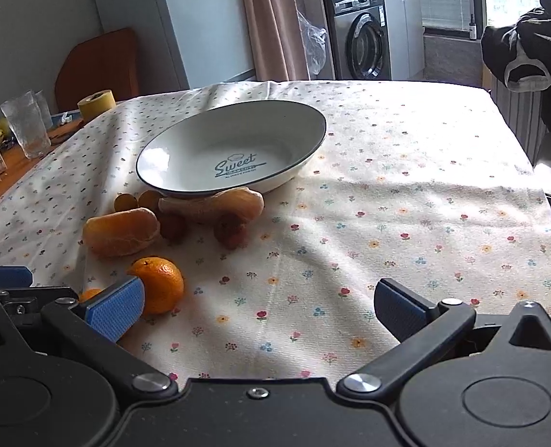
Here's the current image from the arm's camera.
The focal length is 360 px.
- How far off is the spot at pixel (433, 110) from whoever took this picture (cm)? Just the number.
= 42.0
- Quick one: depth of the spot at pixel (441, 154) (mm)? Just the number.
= 337
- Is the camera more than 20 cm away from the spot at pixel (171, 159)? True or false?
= True
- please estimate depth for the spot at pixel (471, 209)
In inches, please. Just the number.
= 10.6
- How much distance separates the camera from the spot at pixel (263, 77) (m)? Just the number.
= 1.331
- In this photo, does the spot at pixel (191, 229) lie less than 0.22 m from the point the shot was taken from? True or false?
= False
